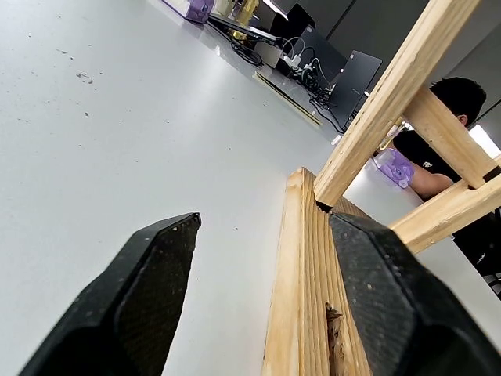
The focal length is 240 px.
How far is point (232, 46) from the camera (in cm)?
63.8
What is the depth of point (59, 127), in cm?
13.3
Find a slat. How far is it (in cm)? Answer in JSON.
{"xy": [442, 19], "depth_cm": 14.4}
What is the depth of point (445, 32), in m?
0.146
